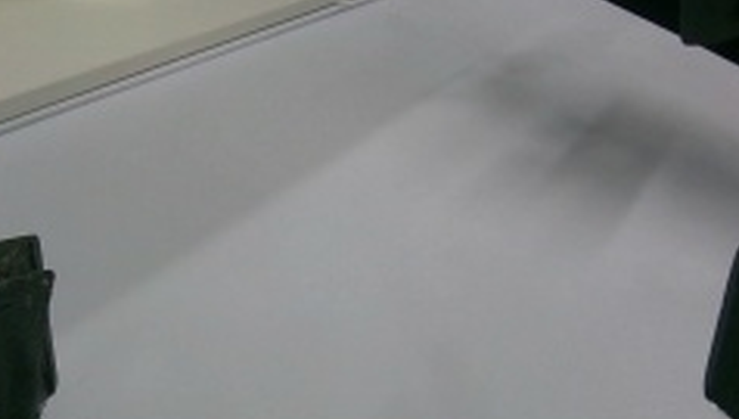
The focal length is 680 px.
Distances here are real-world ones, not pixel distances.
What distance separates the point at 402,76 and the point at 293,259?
0.163 m

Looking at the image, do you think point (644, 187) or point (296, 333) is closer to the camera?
point (296, 333)

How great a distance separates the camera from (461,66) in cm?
39.2

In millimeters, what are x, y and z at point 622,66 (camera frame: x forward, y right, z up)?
(468, 168, 95)

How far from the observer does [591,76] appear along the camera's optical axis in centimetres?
44.0

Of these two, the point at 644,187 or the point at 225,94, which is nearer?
the point at 225,94

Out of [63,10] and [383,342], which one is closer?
[383,342]

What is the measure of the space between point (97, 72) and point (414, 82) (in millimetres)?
166

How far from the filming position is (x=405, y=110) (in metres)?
0.336

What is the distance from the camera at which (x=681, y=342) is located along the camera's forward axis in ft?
0.860

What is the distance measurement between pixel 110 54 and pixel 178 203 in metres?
0.080

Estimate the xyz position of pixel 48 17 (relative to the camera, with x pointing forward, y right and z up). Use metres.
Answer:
(0.275, -0.134, 0.080)

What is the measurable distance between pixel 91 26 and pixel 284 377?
0.178 metres

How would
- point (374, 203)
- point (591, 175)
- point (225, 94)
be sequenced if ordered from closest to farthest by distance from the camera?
point (374, 203) → point (225, 94) → point (591, 175)

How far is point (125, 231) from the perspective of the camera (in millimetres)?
215

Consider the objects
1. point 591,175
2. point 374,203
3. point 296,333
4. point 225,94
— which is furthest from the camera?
point 591,175

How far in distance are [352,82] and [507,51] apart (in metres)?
0.136

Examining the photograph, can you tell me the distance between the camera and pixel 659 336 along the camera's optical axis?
261 millimetres

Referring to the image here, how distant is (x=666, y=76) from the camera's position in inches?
19.06

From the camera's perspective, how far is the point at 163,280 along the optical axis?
0.204 meters

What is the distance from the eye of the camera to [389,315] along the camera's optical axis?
22.4 centimetres

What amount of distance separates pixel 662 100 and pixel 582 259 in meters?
0.208

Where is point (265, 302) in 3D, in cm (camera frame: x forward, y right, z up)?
(21.1, -3.3, -3.0)
